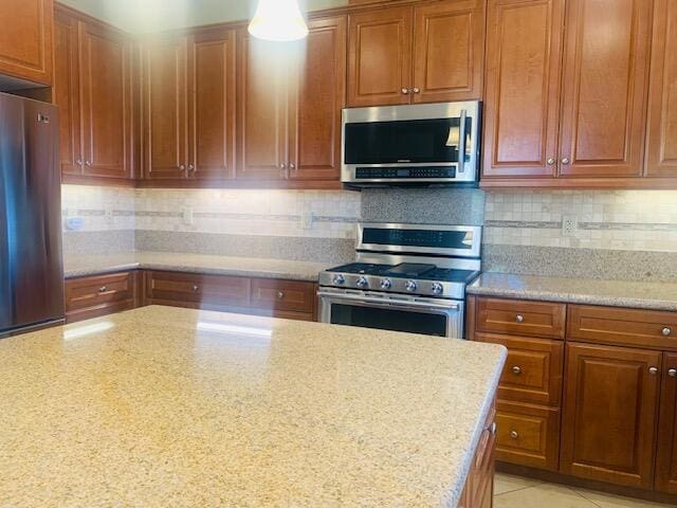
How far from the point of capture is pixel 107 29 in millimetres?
3189

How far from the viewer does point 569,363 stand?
2.25 m

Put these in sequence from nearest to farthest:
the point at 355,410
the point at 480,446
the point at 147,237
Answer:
the point at 355,410, the point at 480,446, the point at 147,237

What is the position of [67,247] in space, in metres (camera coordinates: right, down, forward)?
(-1.75, -0.04, 3.33)

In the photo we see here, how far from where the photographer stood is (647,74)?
2.33 meters

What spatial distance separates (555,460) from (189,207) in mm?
2780

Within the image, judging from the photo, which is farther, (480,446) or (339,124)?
(339,124)

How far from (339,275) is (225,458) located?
76.0 inches

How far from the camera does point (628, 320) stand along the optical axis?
2.14 m

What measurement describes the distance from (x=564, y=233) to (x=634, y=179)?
487mm

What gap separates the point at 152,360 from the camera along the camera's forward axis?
1.16 m

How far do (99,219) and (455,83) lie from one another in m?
2.52

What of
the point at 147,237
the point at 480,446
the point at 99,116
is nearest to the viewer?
the point at 480,446

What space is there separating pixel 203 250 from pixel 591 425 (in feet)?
8.65

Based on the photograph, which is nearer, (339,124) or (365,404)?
(365,404)

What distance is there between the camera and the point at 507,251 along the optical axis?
2.90 metres

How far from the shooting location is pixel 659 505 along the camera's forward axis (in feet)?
7.25

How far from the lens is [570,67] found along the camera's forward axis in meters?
2.45

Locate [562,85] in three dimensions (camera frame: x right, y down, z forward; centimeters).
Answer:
(107, -81, 247)

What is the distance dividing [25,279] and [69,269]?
0.40 meters

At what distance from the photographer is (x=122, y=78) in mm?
3340

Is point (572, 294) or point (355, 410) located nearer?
point (355, 410)

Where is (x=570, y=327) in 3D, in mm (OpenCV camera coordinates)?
(1008, 319, 2238)
